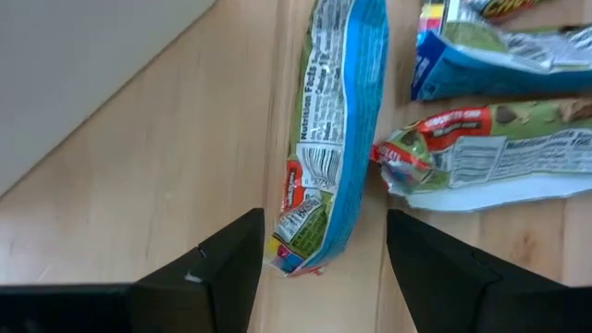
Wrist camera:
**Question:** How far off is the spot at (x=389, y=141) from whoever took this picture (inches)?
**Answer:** 4.7 in

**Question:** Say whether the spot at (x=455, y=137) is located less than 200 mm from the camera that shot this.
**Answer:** yes

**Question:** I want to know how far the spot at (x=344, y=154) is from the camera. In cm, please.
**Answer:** 11.1 cm

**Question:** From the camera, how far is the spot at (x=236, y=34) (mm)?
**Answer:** 136 mm

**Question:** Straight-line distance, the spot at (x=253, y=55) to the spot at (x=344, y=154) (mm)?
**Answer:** 64 mm

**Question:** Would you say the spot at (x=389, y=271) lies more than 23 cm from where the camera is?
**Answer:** no

